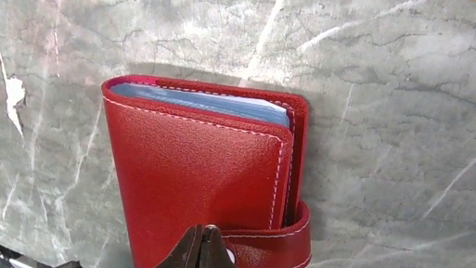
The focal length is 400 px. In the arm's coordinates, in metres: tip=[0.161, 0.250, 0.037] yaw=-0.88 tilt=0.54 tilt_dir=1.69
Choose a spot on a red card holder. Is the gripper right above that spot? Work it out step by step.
Red card holder: pixel (209, 166)
Spot straight below the gripper: (213, 221)
Offset right in the image ≈ -0.002 m
Offset up in the image ≈ 0.023 m
Image right, in the arm's axes = (cos(yaw), sin(yaw)) = (cos(-0.88), sin(-0.88)) = (0.637, -0.771)
Image up, in the arm's axes = (-sin(yaw), cos(yaw)) = (0.771, 0.637)
Move = offset right · image right + offset up · image up = -0.002 · (0.637, -0.771) + 0.023 · (0.771, 0.637) = (0.016, 0.016) m
Goal = tip + move = (0.161, 0.250) + (0.016, 0.016) = (0.177, 0.266) m
Length of the move = √(0.016² + 0.016²) = 0.023 m
Lined up (within 0.02 m)? 0.023 ≥ 0.02, so no
